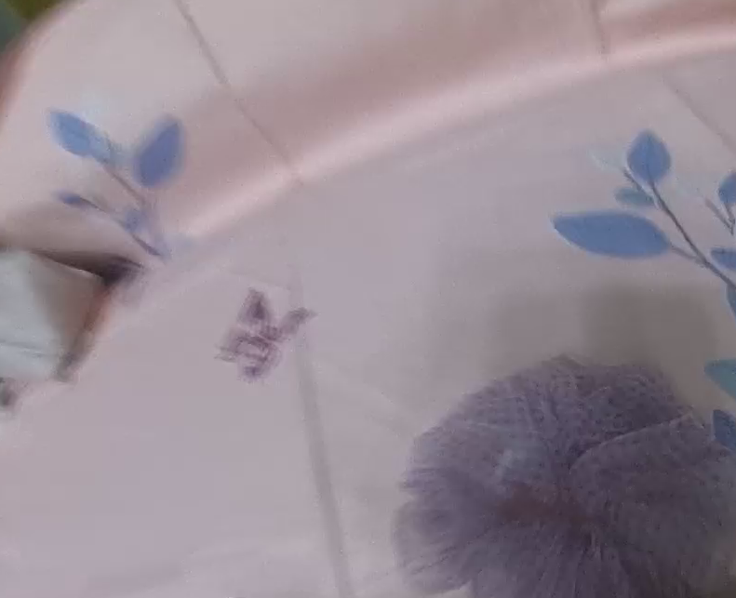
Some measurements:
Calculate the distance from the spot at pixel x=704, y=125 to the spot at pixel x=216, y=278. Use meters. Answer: ~0.303 meters
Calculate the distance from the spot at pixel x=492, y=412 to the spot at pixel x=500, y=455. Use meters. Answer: ~0.015 meters
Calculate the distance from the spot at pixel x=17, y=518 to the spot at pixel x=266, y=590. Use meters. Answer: ~0.228 meters
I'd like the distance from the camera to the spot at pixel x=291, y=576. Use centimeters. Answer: Looks like 21.9 centimeters.
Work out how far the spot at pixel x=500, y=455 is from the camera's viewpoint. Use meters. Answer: Maybe 0.178 meters.
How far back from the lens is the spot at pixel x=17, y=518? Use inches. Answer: I'd estimate 12.7 inches.
